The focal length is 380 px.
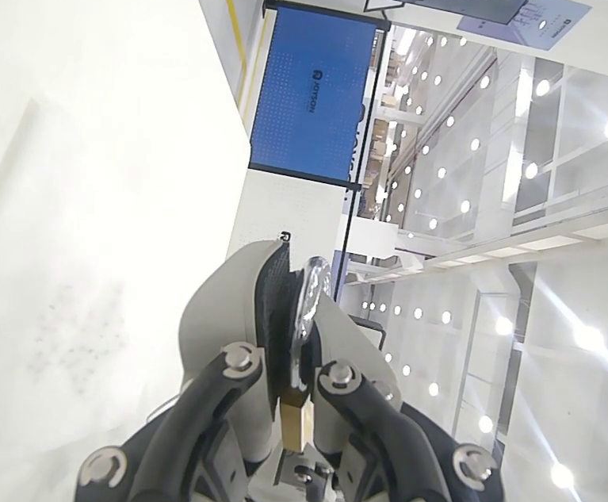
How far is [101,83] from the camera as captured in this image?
24.1 centimetres

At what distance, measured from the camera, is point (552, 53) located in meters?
3.443

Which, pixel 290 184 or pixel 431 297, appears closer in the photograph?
pixel 290 184

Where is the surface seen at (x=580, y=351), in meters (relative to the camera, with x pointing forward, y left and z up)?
(4.975, -3.769, -1.360)

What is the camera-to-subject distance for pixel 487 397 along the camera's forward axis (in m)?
5.718

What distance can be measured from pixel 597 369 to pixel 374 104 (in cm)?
447.8

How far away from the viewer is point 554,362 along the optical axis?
204.02 inches

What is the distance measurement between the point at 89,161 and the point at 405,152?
23.318ft

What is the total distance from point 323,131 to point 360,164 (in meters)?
0.453

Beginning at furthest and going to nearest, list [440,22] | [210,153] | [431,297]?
1. [431,297]
2. [440,22]
3. [210,153]

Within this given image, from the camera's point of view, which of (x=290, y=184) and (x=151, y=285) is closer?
(x=151, y=285)

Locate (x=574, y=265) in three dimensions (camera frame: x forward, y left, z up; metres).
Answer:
(5.346, -3.869, -0.198)

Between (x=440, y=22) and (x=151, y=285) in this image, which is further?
(x=440, y=22)

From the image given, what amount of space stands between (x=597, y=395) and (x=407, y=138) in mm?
4855

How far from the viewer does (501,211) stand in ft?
18.860

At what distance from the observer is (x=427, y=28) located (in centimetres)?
349.9

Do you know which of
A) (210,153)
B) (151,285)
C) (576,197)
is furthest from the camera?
(576,197)

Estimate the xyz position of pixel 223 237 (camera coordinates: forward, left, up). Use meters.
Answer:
(0.697, 0.148, 0.024)

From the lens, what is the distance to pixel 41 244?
0.215 metres

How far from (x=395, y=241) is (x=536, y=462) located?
12.155 ft

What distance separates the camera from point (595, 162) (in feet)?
16.516

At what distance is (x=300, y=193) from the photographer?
3.461 metres

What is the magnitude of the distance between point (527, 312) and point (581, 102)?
3.004 meters
